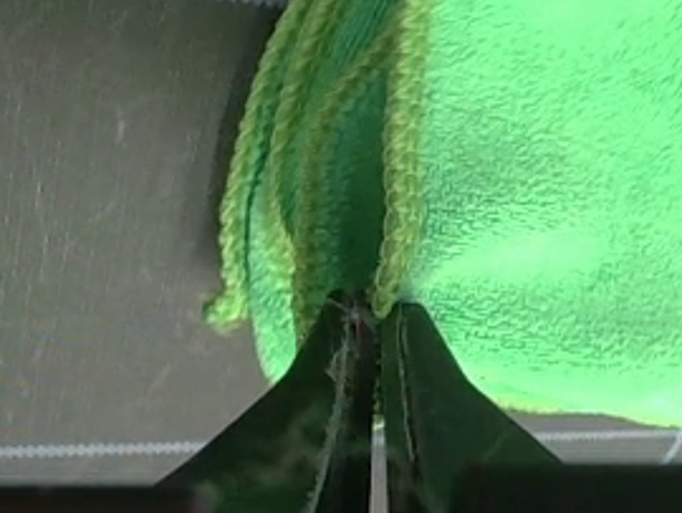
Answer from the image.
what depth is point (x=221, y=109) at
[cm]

17.2 cm from the camera.

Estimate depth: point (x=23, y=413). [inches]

It's roughly 8.1 in from the lens.

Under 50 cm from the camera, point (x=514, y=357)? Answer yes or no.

Yes.

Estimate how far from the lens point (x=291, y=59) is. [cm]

Roughly 16.0 cm from the viewpoint.

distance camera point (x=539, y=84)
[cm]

Around 16.1 cm.

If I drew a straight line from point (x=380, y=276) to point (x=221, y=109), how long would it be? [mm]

My estimate is 42 mm.

